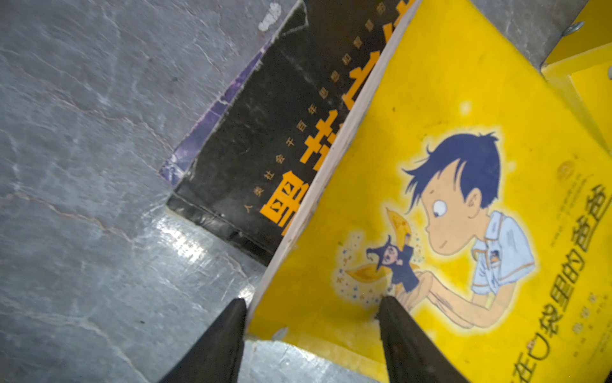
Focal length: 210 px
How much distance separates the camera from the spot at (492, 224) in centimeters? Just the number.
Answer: 10.9
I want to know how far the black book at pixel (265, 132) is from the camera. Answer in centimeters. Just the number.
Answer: 9.0
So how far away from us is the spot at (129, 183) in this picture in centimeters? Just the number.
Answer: 10.9
